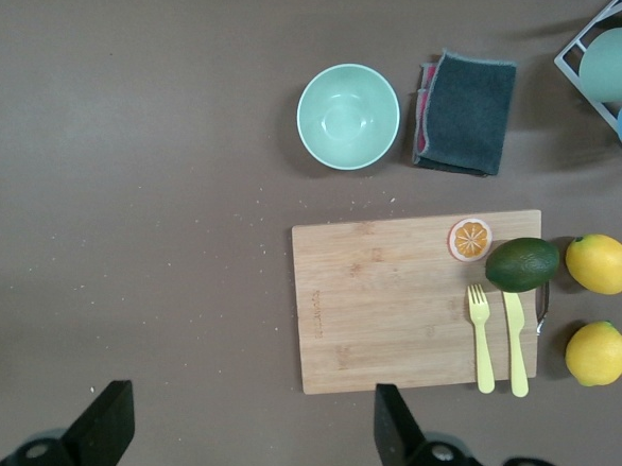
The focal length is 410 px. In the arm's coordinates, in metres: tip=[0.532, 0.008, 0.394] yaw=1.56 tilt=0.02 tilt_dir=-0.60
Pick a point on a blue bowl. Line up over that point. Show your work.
Blue bowl: pixel (349, 111)
Going straight down, the gripper lands at: (278, 248)
Offset right in the picture ≈ 0.093 m
Offset up in the picture ≈ 0.174 m
Picture right, in the arm's axes = (cos(yaw), sin(yaw)) = (cos(1.56), sin(1.56)) = (0.011, 1.000)
Picture up, in the arm's axes = (-sin(yaw), cos(yaw)) = (-1.000, 0.011)
Move = offset right × picture right + offset up × picture up = 0.093 × (0.011, 1.000) + 0.174 × (-1.000, 0.011) = (-0.173, 0.095) m
Goal = tip + move = (0.532, 0.008) + (-0.173, 0.095) = (0.359, 0.103) m
Distance to move = √((-0.173)² + 0.095²) = 0.197 m
Lined up to begin with (within 0.02 m)? 0.197 ≥ 0.02, so no
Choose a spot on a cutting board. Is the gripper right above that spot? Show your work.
Cutting board: pixel (382, 305)
Going straight down, the gripper lands at: (278, 248)
Offset right in the picture ≈ 0.140 m
Offset up in the picture ≈ -0.078 m
Picture right, in the arm's axes = (cos(yaw), sin(yaw)) = (cos(1.56), sin(1.56)) = (0.011, 1.000)
Picture up, in the arm's axes = (-sin(yaw), cos(yaw)) = (-1.000, 0.011)
Move = offset right × picture right + offset up × picture up = 0.140 × (0.011, 1.000) + (-0.078) × (-1.000, 0.011) = (0.080, 0.139) m
Goal = tip + move = (0.532, 0.008) + (0.080, 0.139) = (0.612, 0.147) m
Distance to move = √(0.080² + 0.139²) = 0.160 m
Lined up (within 0.02 m)? 0.160 ≥ 0.02, so no
